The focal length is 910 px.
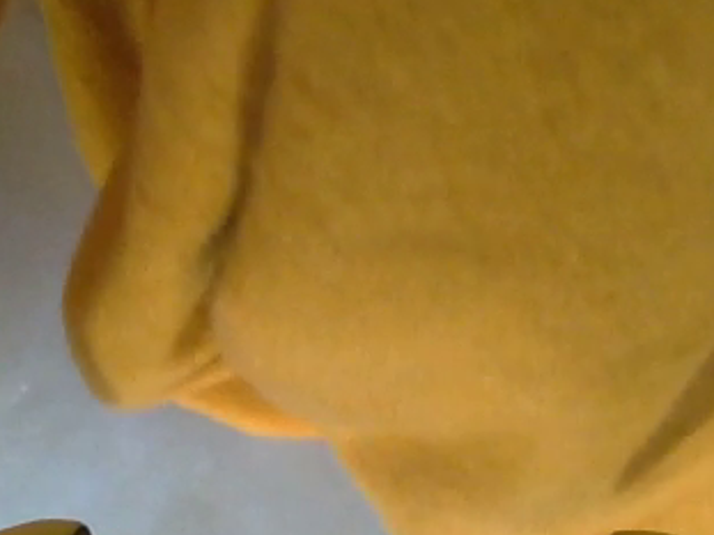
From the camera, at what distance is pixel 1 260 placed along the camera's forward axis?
0.123 meters

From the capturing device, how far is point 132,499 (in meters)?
0.139

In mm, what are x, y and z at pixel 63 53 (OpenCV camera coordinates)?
(-36, -26, 109)

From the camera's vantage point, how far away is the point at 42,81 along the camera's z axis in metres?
0.119

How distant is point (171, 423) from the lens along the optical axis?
138mm

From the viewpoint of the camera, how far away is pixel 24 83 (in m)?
0.118

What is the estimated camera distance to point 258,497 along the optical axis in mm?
146

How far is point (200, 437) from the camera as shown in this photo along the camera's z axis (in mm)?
140

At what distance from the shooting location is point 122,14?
0.107 metres

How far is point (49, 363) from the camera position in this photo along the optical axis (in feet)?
0.423
